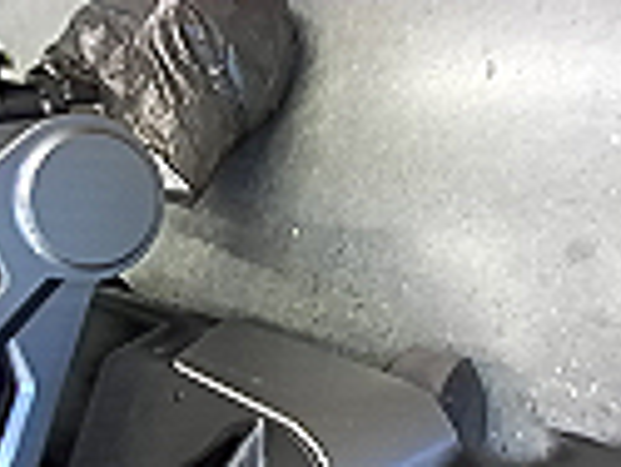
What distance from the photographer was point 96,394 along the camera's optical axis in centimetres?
35.1

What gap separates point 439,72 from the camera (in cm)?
52.3

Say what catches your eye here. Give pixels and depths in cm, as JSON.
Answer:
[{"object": "round grey joint", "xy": [91, 201], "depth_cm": 31.9}, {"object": "bag", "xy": [216, 77], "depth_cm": 52.5}]

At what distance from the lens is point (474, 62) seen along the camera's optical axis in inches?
19.69

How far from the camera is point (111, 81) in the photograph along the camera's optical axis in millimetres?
530

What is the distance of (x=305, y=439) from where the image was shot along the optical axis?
23.8 cm

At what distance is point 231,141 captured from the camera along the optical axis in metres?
0.549

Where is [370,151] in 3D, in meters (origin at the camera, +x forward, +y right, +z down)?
(0.560, 0.075, -0.103)

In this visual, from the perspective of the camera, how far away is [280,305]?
1.977ft

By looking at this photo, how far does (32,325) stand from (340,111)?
423 millimetres

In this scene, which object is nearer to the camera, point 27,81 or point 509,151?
point 509,151

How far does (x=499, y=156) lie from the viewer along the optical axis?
46.7 cm

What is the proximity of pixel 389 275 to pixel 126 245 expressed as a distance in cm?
29.3

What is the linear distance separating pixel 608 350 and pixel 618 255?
0.085 m

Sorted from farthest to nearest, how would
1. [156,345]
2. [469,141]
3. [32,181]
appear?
[469,141], [156,345], [32,181]

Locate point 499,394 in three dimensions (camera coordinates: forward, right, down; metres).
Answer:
(0.427, 0.185, 0.158)

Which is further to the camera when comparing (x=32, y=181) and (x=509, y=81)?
(x=509, y=81)

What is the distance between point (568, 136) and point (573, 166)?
32 millimetres
